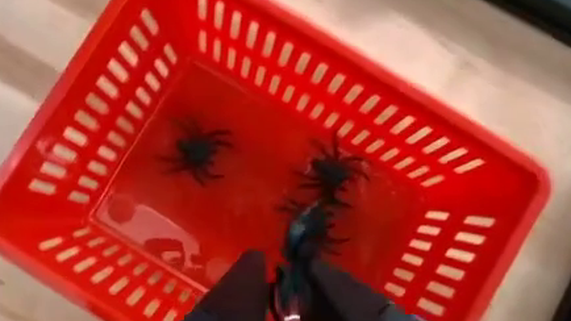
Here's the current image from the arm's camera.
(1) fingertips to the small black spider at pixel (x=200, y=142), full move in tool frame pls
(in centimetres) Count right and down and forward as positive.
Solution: -3.0, -1.0, 9.1
